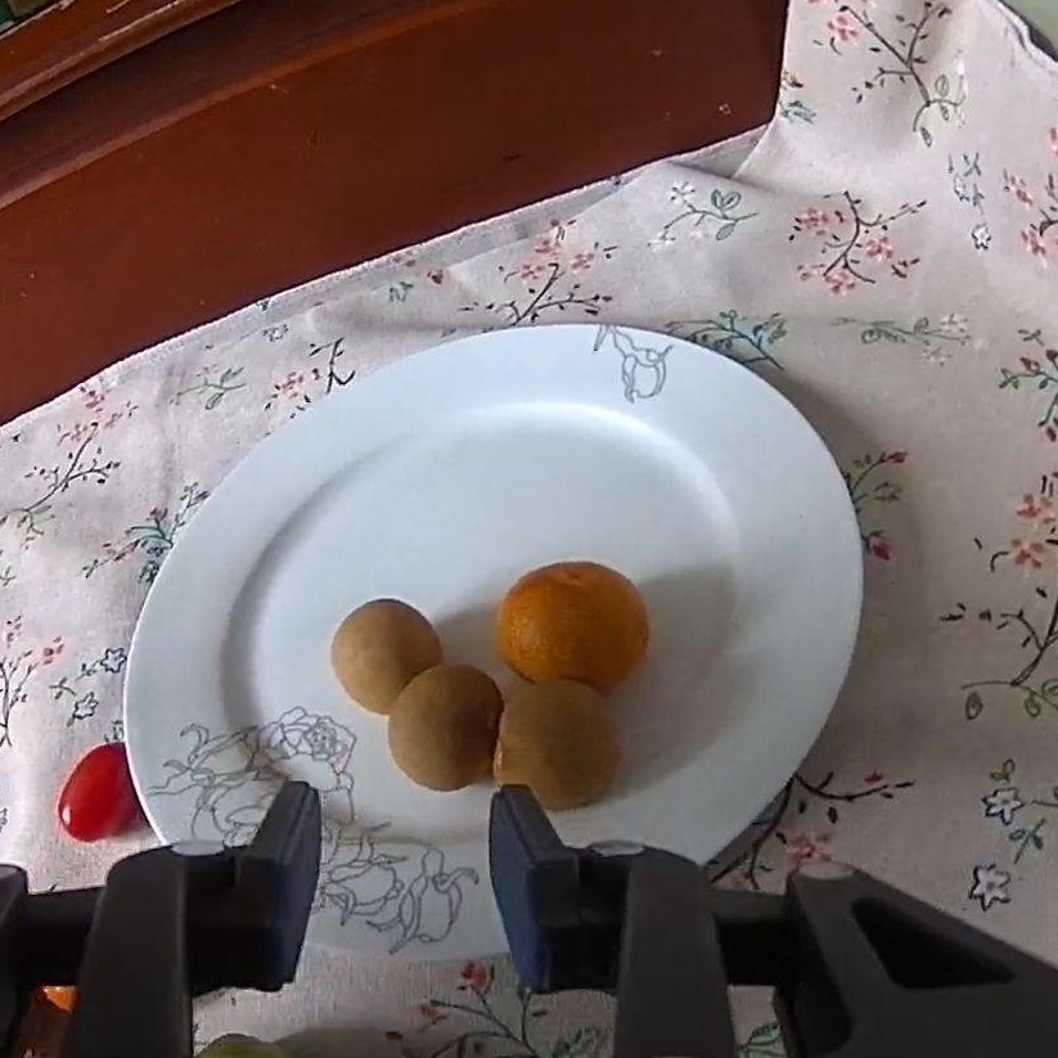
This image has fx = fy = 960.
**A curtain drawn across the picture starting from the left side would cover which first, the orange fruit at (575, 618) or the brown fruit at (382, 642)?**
the brown fruit

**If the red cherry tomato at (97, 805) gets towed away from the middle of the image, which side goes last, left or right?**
right

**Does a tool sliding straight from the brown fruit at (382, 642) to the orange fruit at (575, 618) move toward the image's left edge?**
no

